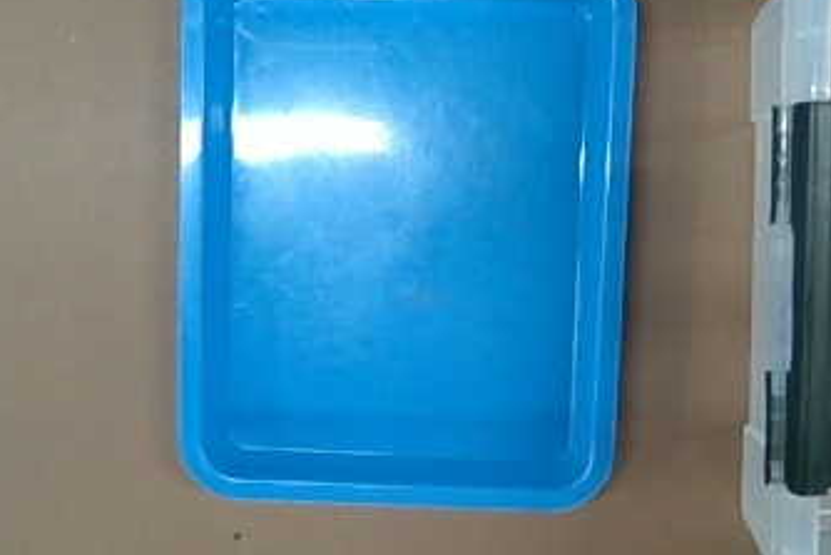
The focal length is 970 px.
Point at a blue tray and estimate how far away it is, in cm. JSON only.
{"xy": [401, 237], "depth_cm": 59.7}
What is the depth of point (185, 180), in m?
0.57
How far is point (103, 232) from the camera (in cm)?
59.4
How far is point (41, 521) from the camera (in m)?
0.61
